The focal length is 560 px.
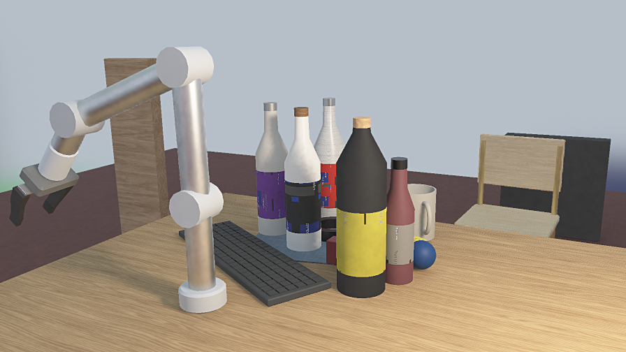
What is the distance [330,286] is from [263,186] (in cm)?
34.0

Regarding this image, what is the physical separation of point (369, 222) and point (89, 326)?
48.5 cm

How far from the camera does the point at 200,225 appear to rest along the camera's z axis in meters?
0.92

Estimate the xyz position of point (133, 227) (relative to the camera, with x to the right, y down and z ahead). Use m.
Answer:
(-0.904, 0.259, 2.839)

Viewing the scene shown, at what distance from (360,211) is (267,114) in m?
0.41

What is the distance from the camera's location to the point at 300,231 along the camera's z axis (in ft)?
3.89

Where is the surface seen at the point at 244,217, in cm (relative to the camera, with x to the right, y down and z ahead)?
(-17.4, 10.6, 143.9)

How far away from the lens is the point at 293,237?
1.20 metres

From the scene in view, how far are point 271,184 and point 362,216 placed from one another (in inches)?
14.42

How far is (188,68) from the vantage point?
2.744ft

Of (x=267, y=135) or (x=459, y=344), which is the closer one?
(x=459, y=344)

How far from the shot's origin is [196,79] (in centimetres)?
86.9

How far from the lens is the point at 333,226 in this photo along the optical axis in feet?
4.38

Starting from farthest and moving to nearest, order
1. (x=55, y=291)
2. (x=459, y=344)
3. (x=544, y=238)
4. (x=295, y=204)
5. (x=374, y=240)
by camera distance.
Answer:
1. (x=544, y=238)
2. (x=295, y=204)
3. (x=55, y=291)
4. (x=374, y=240)
5. (x=459, y=344)

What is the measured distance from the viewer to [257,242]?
1216mm

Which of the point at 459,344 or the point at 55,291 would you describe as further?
the point at 55,291

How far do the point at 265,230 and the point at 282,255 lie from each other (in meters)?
0.17

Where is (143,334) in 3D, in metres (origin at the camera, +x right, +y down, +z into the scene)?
(-0.264, 0.246, 0.875)

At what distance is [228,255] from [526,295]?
1.868 ft

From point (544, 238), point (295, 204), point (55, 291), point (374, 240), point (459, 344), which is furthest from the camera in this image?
point (544, 238)

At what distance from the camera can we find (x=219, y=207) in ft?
3.09

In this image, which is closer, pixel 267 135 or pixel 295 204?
pixel 295 204

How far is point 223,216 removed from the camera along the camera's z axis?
1.45 meters
